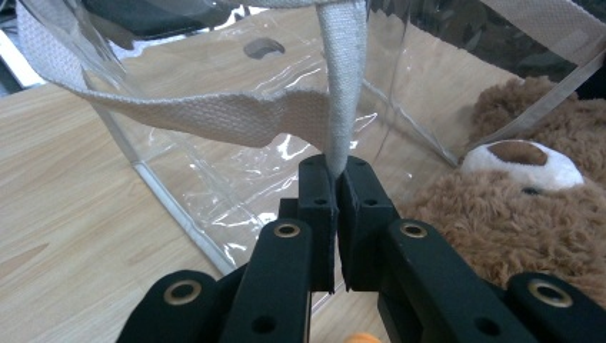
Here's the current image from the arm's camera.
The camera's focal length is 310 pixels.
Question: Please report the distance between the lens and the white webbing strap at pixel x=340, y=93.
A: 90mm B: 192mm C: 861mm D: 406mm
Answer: A

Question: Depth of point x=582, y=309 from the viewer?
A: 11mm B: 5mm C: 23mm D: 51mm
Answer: D

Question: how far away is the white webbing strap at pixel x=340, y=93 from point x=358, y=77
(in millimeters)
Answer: 7mm

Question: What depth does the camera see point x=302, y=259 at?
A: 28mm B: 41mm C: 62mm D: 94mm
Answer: C

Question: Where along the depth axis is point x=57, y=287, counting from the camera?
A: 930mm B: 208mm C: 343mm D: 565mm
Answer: B

